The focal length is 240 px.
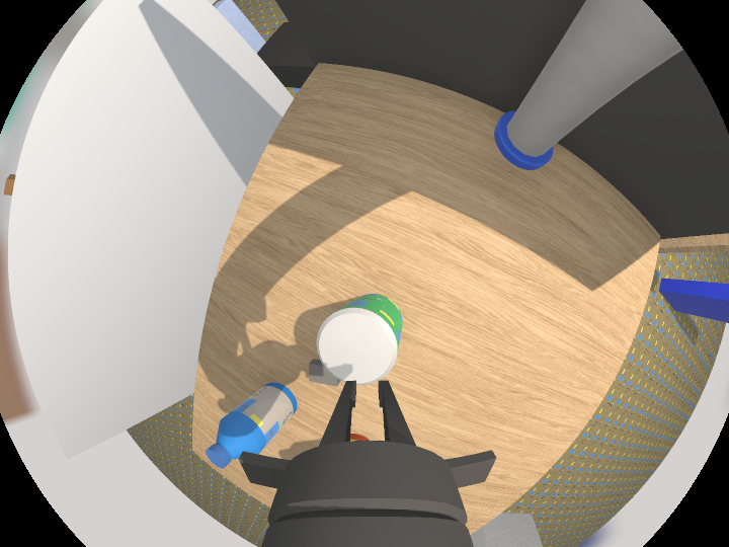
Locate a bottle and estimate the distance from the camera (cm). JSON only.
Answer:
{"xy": [252, 423], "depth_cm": 24.0}

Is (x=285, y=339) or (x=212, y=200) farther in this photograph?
(x=212, y=200)

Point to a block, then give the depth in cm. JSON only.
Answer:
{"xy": [321, 374], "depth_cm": 30.9}

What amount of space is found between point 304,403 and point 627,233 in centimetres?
60.1

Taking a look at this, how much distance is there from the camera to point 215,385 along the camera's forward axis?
1.237 feet

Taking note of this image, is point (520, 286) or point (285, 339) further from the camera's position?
point (285, 339)

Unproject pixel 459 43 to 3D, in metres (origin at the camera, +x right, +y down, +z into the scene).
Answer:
(0.111, -0.270, 0.177)

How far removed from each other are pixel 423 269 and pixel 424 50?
0.297 m

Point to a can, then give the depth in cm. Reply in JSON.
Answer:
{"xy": [360, 339], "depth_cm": 20.2}

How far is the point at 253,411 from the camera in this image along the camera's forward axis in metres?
0.259

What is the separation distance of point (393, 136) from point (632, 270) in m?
0.450

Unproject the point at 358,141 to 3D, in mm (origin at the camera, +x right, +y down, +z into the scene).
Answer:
(-8, -185, 306)

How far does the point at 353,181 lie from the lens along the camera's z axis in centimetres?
31.0

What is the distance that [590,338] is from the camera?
24.7cm

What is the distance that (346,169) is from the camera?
12.23 inches

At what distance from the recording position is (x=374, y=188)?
30.5 centimetres

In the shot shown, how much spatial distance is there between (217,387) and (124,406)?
0.352m

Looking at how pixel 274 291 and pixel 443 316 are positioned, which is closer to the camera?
pixel 443 316

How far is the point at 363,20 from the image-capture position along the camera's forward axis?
189mm

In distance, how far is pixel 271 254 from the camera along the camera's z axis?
337 millimetres
